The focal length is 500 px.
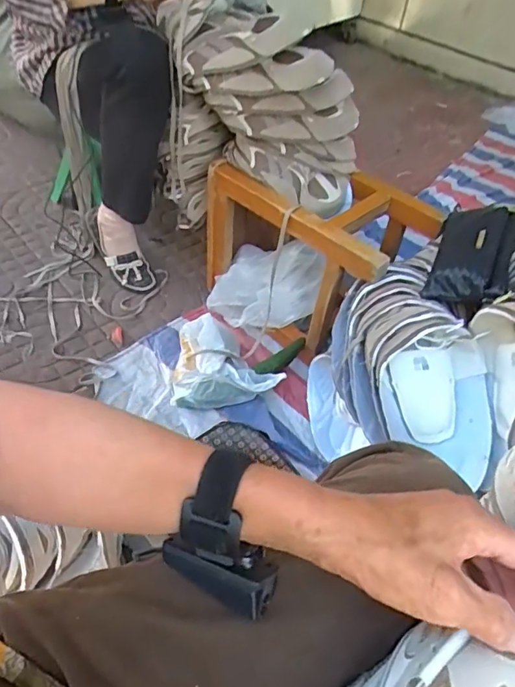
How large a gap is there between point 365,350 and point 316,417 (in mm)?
213

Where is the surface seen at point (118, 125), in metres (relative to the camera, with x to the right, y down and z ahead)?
(-0.253, -0.395, 0.900)

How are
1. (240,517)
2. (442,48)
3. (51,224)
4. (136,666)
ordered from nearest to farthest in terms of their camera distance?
(240,517), (136,666), (51,224), (442,48)

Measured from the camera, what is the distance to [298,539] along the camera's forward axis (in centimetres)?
25.3

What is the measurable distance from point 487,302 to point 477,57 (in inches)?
66.68

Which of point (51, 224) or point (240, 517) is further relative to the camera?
point (51, 224)

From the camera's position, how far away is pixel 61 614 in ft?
1.09

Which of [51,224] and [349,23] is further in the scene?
[349,23]

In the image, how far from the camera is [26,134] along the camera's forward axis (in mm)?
1573

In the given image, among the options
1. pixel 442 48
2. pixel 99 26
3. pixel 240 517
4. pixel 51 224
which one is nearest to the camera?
pixel 240 517

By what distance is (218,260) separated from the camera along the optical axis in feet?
3.52

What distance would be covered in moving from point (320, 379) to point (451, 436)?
254mm

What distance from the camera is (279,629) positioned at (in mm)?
312

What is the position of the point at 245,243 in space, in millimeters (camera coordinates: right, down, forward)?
(-25, -211, 1043)

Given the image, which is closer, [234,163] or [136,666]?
[136,666]

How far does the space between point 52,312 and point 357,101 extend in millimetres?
1323

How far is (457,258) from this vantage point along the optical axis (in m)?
0.75

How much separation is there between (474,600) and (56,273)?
1.09 m

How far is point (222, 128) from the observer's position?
88.0cm

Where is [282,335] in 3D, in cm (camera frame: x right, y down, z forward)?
(5.2, -1.7, 102.6)

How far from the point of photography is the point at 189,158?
91.2 centimetres

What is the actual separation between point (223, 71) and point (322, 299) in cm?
39.5

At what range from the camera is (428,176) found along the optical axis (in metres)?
1.52
